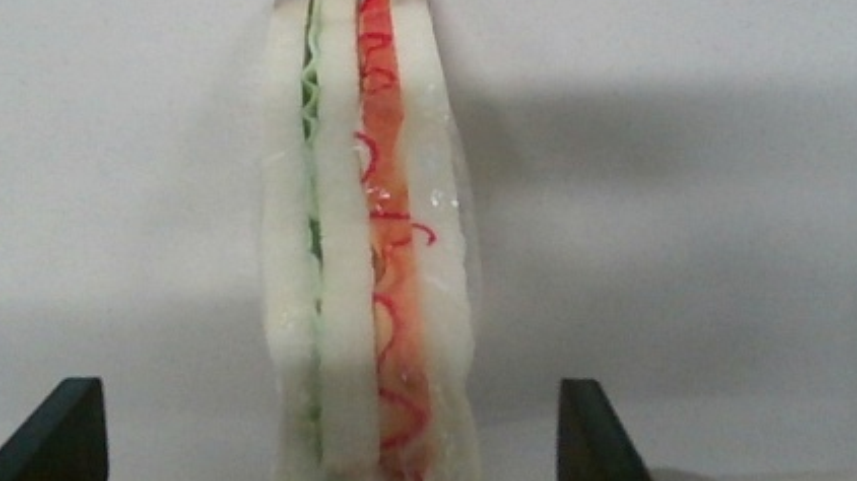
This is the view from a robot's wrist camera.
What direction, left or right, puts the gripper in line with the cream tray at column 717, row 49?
Right
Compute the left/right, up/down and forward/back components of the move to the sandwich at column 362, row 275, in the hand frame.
Right 4 millimeters; up 18 millimeters; forward 23 millimeters
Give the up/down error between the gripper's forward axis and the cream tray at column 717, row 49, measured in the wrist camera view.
Up 66 millimeters
